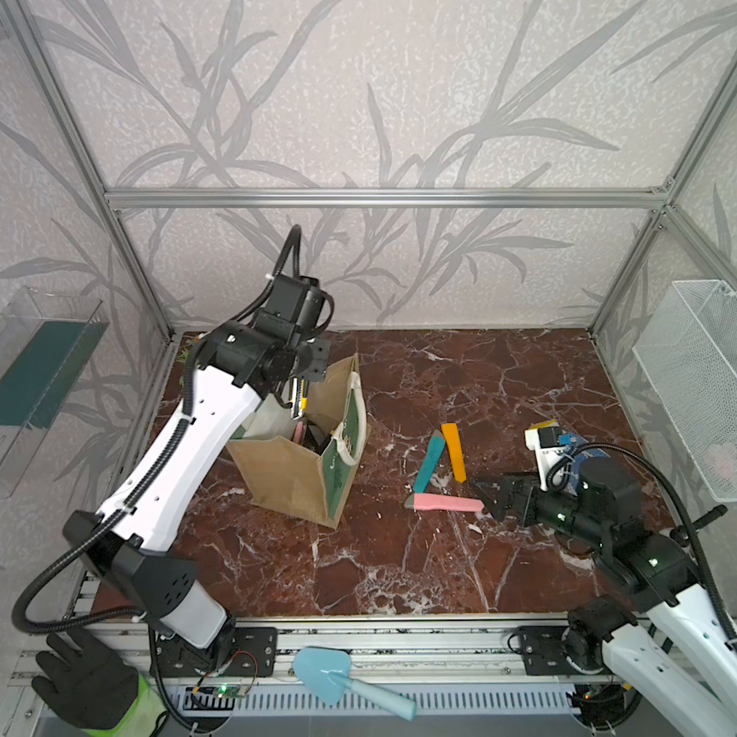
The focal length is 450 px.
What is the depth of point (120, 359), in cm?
107.0
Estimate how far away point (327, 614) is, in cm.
79.7
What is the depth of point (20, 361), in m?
0.734
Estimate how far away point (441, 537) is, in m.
0.878
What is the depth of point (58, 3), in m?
0.720
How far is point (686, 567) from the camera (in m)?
0.522
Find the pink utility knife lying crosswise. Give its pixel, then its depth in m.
(415, 500), 0.907 m
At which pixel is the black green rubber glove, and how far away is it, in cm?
(146, 712), 69.6 cm
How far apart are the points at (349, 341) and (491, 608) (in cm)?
70.0
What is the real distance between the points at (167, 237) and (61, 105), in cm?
30.7
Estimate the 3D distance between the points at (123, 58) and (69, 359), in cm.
52.9
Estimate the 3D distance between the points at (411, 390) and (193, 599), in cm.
68.2
